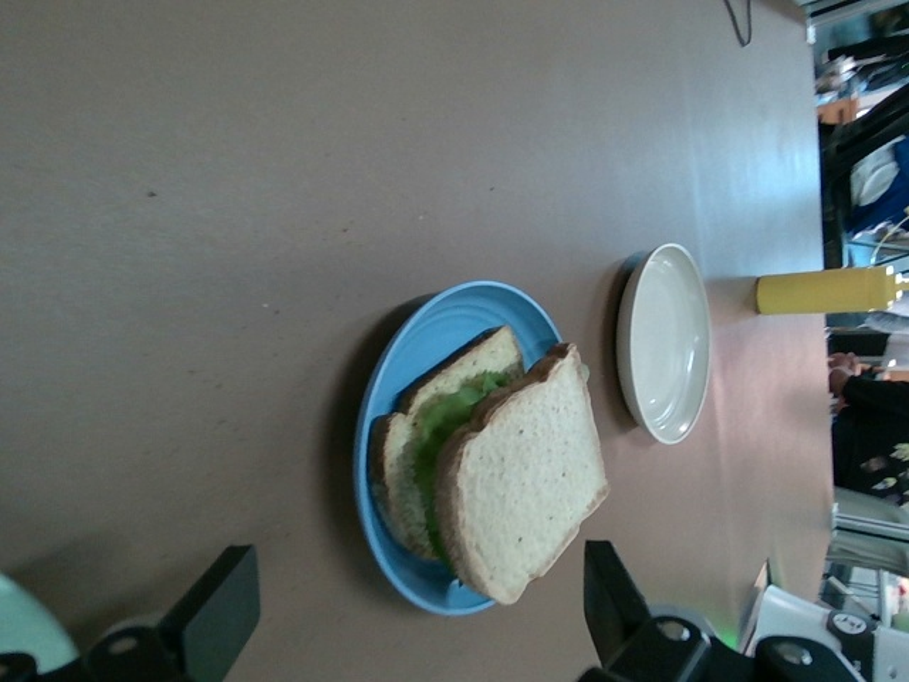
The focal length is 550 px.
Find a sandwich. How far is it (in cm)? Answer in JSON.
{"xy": [487, 476], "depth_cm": 28.6}
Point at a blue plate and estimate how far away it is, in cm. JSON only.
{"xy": [459, 313], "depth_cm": 33.9}
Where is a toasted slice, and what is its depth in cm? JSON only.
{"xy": [521, 476], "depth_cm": 30.7}
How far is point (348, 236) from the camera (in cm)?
29.3
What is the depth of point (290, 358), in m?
0.268
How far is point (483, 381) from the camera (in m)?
0.337
